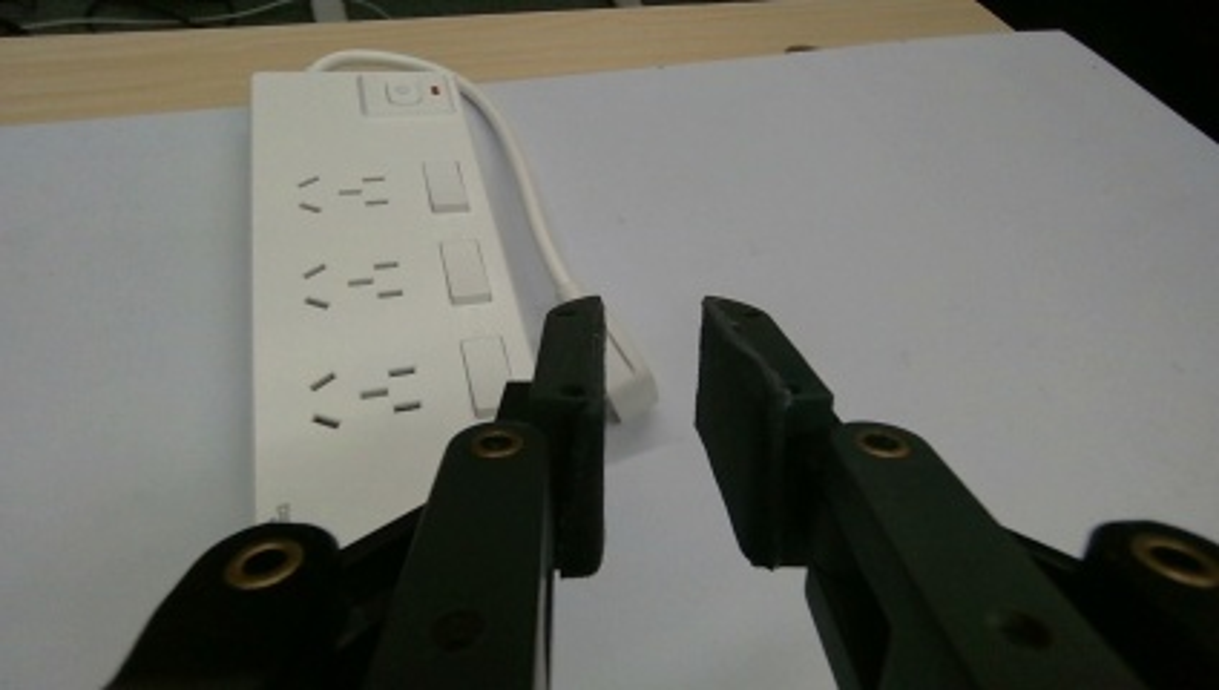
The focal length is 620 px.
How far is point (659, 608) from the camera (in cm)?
19.5
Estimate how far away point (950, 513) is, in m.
0.063
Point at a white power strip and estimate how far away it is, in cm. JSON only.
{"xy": [392, 346], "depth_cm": 20.1}
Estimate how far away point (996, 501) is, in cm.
23.8
